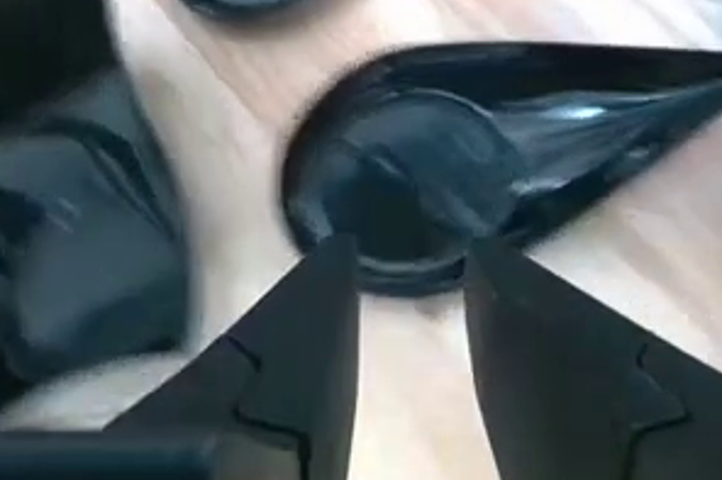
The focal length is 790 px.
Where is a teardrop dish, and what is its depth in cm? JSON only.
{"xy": [496, 142], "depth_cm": 16.0}
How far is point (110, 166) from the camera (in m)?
0.18
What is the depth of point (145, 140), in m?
0.18
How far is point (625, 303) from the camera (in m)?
0.15
